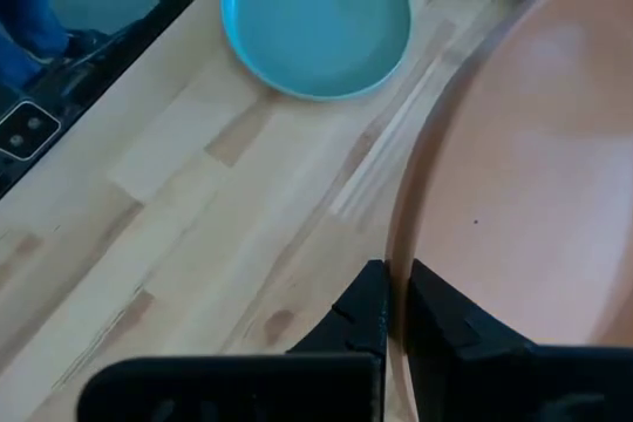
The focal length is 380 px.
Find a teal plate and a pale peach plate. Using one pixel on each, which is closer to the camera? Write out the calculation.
Teal plate: pixel (320, 47), depth ≈ 38.2 cm
Pale peach plate: pixel (557, 194), depth ≈ 14.7 cm
Depths: 14.7 < 38.2
Answer: pale peach plate
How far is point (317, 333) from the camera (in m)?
0.065
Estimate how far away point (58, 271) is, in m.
0.311
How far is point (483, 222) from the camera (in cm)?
13.3
